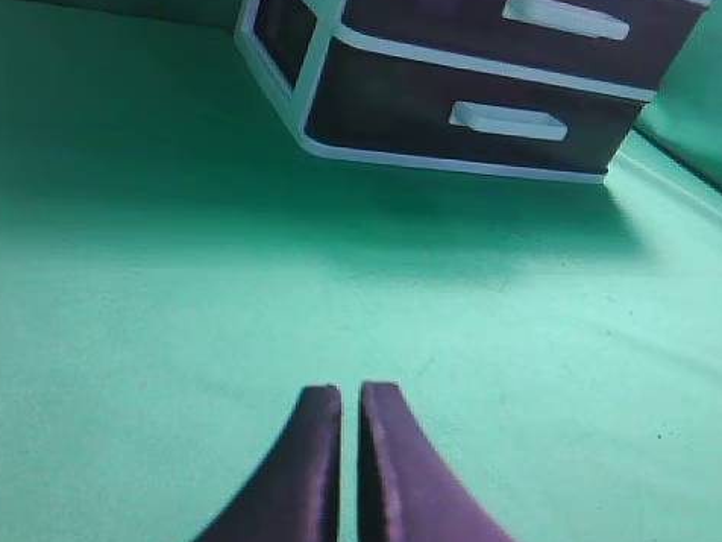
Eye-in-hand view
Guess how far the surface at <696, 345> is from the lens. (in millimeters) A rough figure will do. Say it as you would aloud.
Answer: five hundred fifty-two millimetres
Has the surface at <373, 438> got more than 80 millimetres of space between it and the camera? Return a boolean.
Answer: true
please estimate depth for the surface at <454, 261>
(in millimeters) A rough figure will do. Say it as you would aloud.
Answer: five hundred thirty millimetres
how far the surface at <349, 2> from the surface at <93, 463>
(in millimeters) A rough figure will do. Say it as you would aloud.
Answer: three hundred sixty-eight millimetres
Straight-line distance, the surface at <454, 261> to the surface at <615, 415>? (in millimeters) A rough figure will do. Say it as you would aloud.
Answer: one hundred forty-seven millimetres
